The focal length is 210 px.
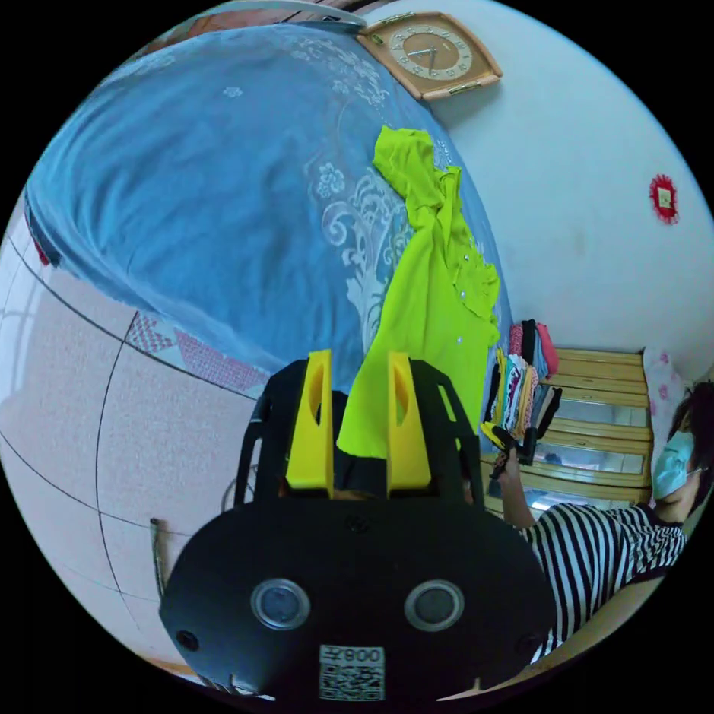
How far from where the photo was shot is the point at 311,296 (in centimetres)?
20.3

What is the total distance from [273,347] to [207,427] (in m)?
0.629

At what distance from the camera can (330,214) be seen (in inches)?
8.24

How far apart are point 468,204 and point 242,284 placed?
85.2 centimetres

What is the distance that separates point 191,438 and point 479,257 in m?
1.183

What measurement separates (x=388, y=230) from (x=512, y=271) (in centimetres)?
122.9

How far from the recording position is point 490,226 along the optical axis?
0.860 metres

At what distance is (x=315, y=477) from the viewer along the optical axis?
6.1 centimetres

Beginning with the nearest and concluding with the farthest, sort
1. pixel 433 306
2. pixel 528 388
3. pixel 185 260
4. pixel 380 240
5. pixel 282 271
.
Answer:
1. pixel 185 260
2. pixel 282 271
3. pixel 380 240
4. pixel 433 306
5. pixel 528 388

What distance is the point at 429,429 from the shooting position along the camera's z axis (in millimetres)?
77

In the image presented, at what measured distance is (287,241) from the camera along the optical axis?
0.177 metres

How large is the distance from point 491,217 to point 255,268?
3.869 feet

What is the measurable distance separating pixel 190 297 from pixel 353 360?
18.4cm

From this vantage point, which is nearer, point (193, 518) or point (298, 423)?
point (298, 423)

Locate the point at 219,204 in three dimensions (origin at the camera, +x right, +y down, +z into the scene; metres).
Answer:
(-0.109, -0.121, 0.123)

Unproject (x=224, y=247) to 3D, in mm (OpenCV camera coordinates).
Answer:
(-105, -87, 138)

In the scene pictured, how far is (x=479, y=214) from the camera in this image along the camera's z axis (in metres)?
0.713

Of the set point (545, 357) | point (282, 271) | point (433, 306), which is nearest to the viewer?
point (282, 271)

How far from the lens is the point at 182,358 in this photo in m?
0.531

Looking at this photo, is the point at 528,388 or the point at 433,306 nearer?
the point at 433,306

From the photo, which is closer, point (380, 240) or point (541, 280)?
point (380, 240)

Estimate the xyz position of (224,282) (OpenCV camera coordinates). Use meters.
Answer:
(-0.107, -0.061, 0.148)

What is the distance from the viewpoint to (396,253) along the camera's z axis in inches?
11.87
